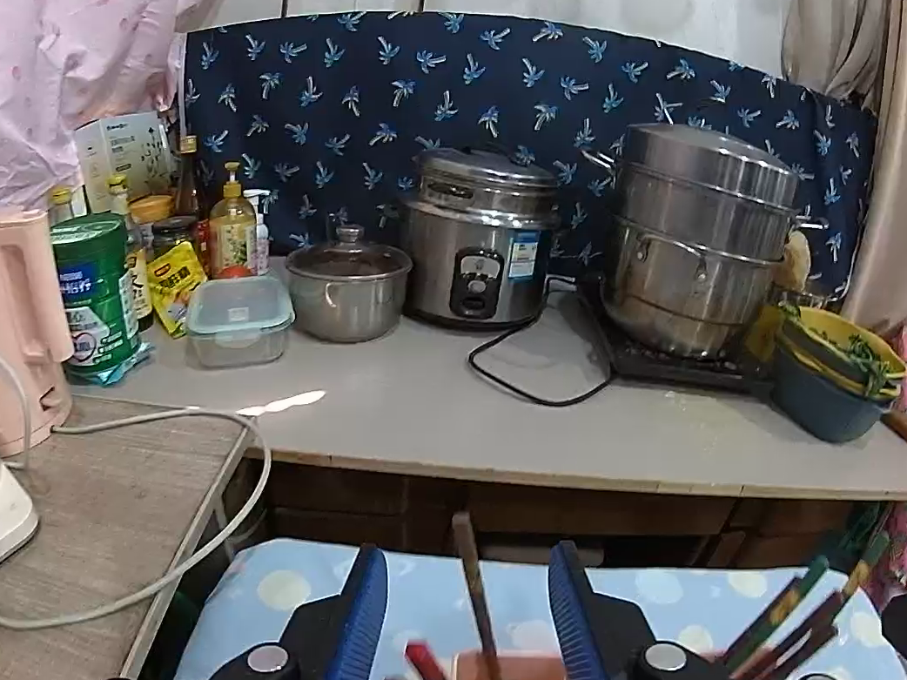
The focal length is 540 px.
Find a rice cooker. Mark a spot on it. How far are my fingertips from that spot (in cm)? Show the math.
Where the fingertips would meet: pixel (464, 555), depth ≈ 13.1 cm
Rice cooker: pixel (480, 218), depth ≈ 72.8 cm
Ahead = object depth - fingertip depth = 72.8 - 13.1 = 59.7 cm
Right of the fingertips ≈ 2.2 cm
Down from the fingertips ≈ -31.5 cm
Distance = √(ahead² + right² + down²) = √(59.7² + 2.2² + (-31.5)²) = 67.5 cm
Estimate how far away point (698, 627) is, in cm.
43.9
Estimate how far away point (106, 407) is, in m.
0.523
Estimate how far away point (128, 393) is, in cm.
59.6
